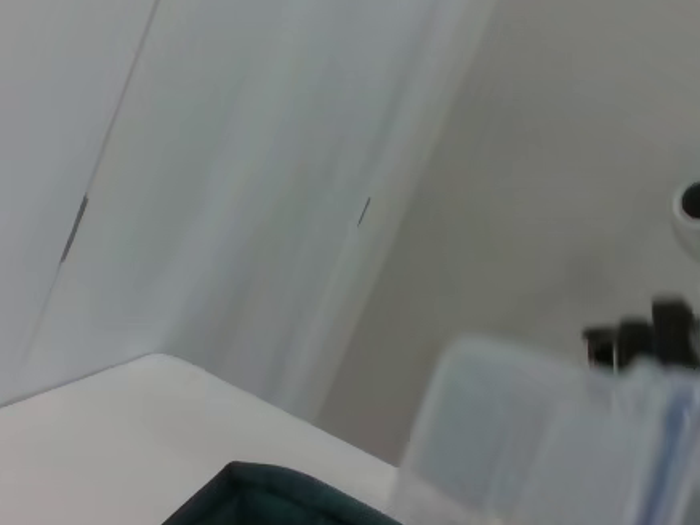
How much deeper does the spot at pixel [430, 352] sit in the image than the spot at pixel [2, 288], in cm? Roughly is fine.
Answer: 110 cm.
Estimate the camera's range to the spot at pixel [34, 522]. Use cm. Roughly is fine.
Answer: 51 cm.
How far is the spot at pixel [506, 248] from me, looking through this camera, in cm? Roughly is fine.
Answer: 159 cm.
depth of the spot at pixel [486, 4]
Use cm. Roughly is fine.
Answer: 146 cm.
what depth is the spot at pixel [697, 122] at
Use cm. Roughly is fine.
Answer: 151 cm.
